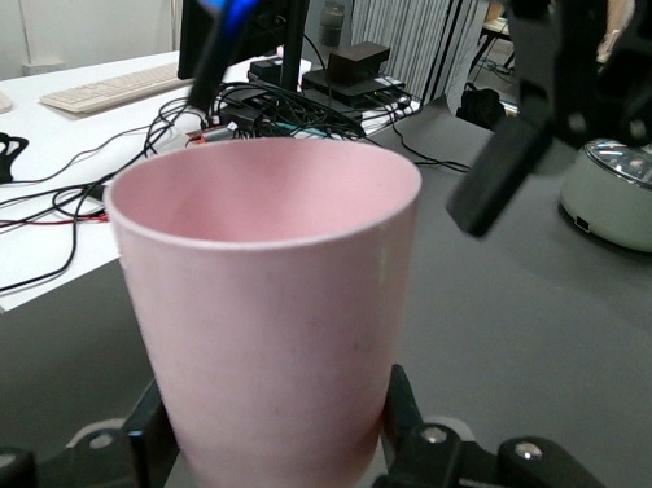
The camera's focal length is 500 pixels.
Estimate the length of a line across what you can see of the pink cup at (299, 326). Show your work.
Actual size ≈ 5.6 cm
Edge pixels: (140, 326), (398, 326)
Apparent size = 398 - 140 = 258 px
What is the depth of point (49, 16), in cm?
213.1
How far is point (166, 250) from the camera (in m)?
0.087
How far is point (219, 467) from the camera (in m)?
0.120
